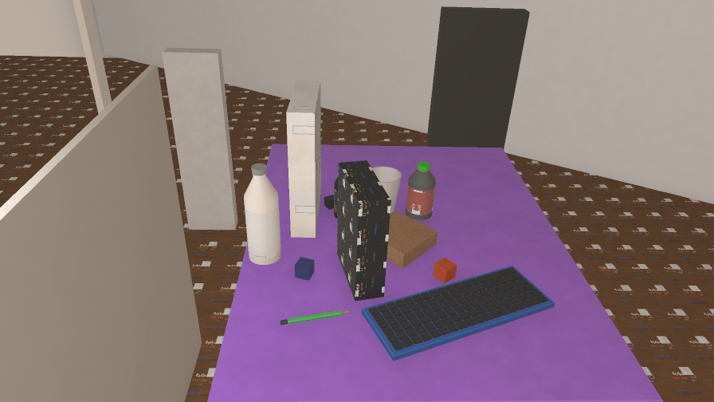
Looking through the camera, the cube at pixel (445,269) is about 1.082 m away.
Looking through the camera, the bottle at pixel (262,218) is about 1.071 m away.
Looking through the camera, the box at pixel (408,239) is about 1.163 m away.
Looking through the camera, the spot at pixel (351,222) is about 1.004 m away.
Looking through the camera, the spot at pixel (420,199) is about 1.274 m away.
Looking through the camera, the spot at pixel (284,285) is about 1.076 m away.
From the bottle at pixel (262,218) to the box at pixel (408,239) it is 0.322 m.
Going straight from the cube at pixel (445,269) to the spot at pixel (249,209) covers 0.417 m.
